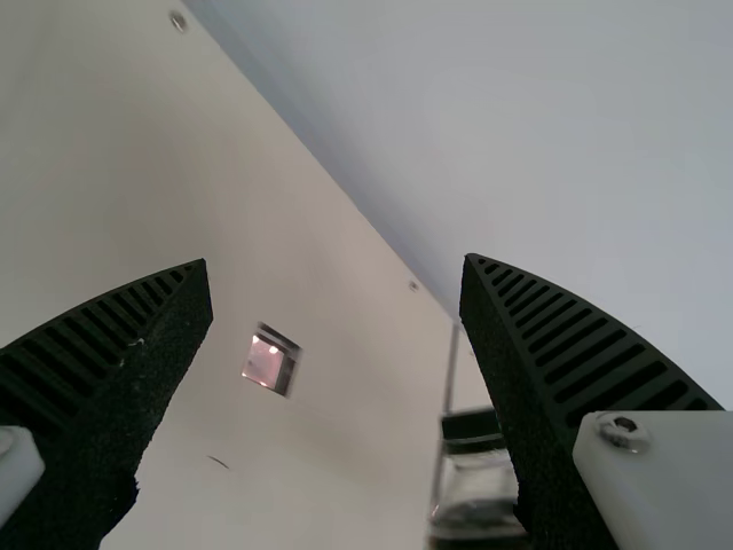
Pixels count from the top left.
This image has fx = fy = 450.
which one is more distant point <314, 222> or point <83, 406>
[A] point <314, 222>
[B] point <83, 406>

[A]

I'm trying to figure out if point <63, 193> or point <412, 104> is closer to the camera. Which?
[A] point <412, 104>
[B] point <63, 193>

[B]

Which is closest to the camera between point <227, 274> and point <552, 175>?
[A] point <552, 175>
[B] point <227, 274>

[B]

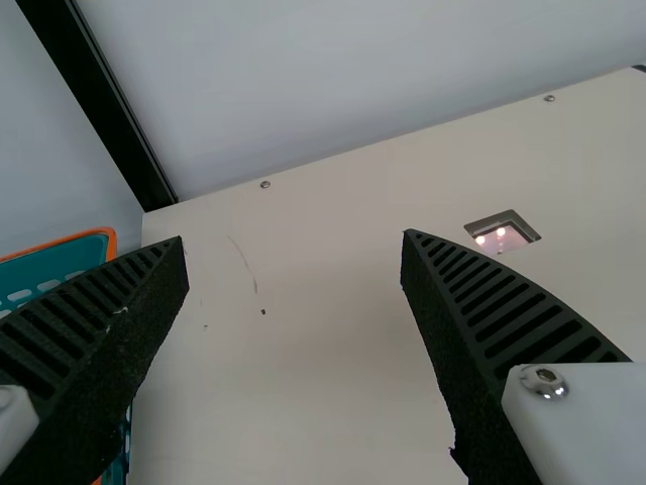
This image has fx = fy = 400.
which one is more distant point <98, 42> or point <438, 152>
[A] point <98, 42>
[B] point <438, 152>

[B]

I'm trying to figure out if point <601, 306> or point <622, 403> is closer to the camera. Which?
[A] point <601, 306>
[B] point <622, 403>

[B]

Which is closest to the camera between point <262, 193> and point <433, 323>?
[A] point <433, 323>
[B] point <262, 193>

[A]

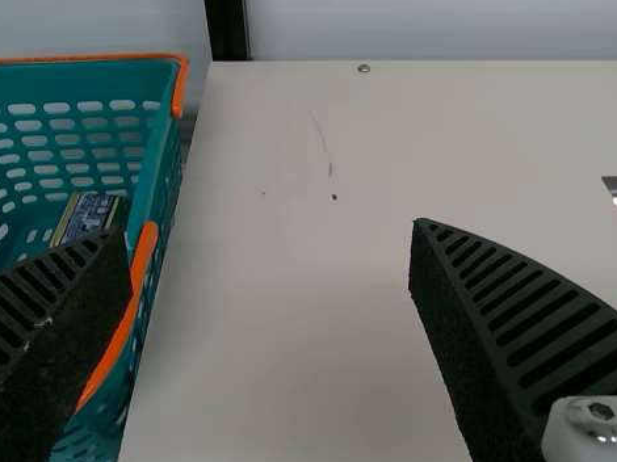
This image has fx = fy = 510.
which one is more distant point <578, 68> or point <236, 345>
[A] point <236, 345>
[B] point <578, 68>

[B]

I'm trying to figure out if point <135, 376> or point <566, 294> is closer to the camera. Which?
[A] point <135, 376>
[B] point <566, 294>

[B]

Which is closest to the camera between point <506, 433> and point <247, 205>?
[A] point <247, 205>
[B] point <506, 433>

[B]

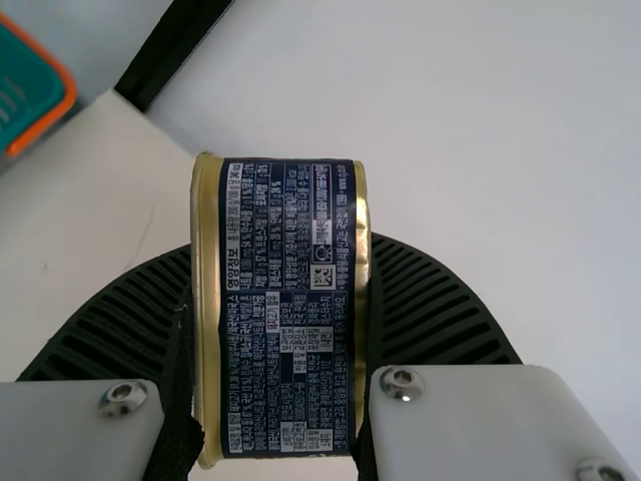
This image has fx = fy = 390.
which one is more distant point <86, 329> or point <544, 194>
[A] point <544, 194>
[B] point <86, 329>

[A]

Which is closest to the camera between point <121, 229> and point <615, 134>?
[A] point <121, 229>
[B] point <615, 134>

[A]

